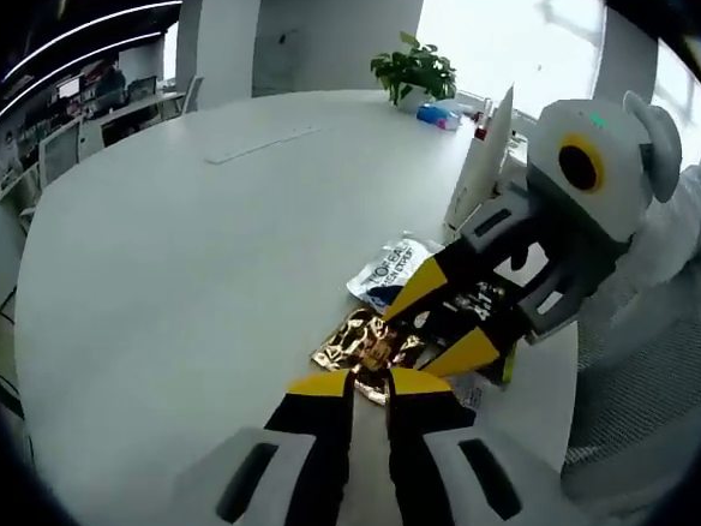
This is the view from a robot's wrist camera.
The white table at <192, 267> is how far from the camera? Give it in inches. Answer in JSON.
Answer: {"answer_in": 8.2}
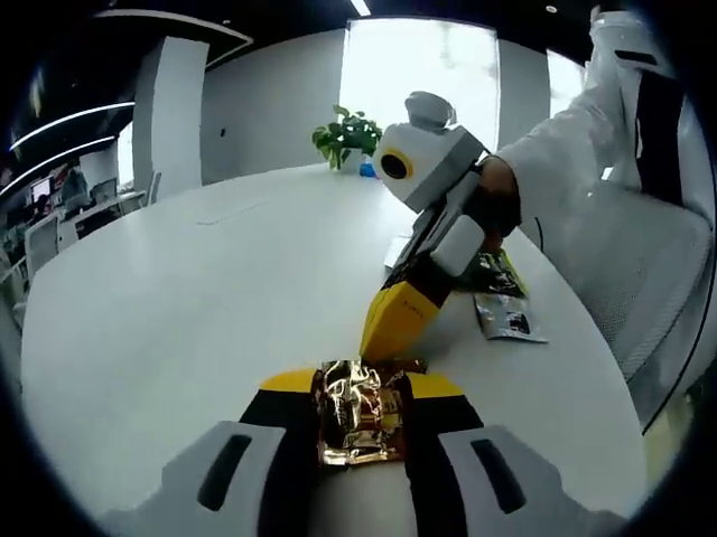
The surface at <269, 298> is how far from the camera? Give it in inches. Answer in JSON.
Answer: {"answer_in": 7.4}
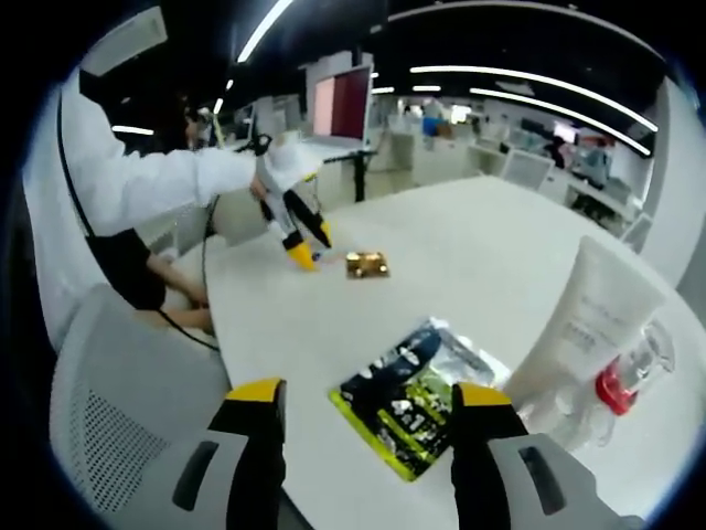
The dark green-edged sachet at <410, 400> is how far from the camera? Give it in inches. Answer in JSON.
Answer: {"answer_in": 7.8}
